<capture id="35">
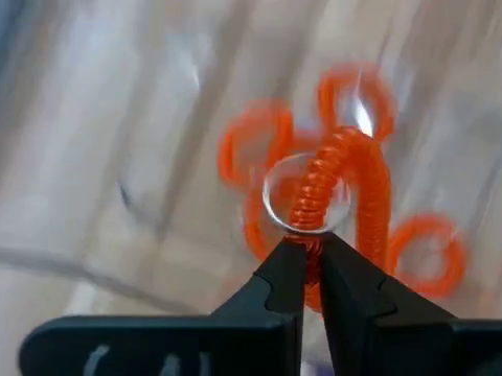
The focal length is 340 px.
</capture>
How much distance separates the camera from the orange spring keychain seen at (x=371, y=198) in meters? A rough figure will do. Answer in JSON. {"result_m": 0.11}
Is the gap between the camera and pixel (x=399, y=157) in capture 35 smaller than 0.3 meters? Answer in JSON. {"result": true}
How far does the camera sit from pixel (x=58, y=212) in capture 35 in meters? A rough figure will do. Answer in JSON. {"result_m": 0.25}
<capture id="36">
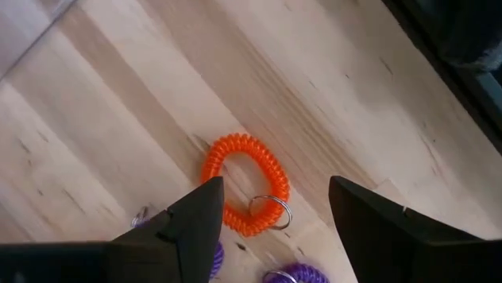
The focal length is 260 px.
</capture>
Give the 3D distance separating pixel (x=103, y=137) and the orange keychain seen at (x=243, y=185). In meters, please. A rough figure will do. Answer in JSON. {"result_m": 0.09}
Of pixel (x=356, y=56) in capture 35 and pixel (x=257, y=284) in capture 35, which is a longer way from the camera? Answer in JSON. {"result": "pixel (x=356, y=56) in capture 35"}
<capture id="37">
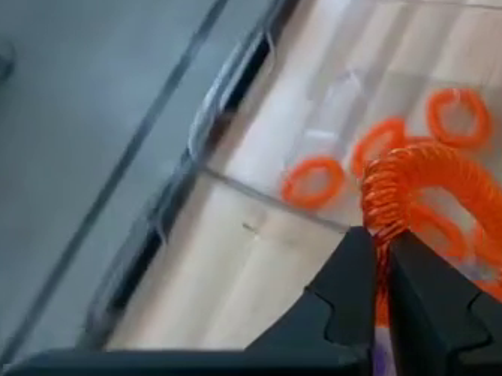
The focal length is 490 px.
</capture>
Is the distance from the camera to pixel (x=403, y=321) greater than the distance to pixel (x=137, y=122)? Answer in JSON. {"result": false}
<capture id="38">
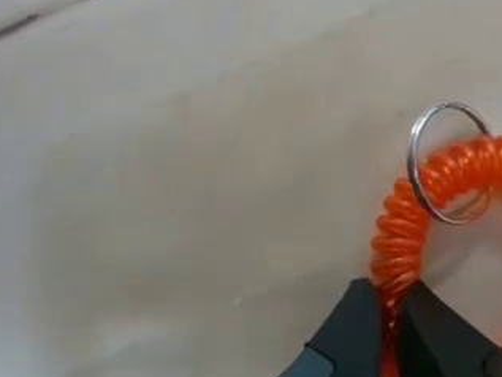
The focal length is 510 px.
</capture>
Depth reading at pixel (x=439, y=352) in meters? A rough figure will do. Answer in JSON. {"result_m": 0.07}
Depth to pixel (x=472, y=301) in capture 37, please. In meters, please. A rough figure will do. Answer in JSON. {"result_m": 0.07}
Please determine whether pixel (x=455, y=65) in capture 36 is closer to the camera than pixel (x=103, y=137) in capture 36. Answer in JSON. {"result": true}
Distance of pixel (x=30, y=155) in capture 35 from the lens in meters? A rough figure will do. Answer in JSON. {"result_m": 0.25}
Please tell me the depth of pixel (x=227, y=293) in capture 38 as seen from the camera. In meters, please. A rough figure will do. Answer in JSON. {"result_m": 0.11}
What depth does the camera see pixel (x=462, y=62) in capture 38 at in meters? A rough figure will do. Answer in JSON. {"result_m": 0.10}
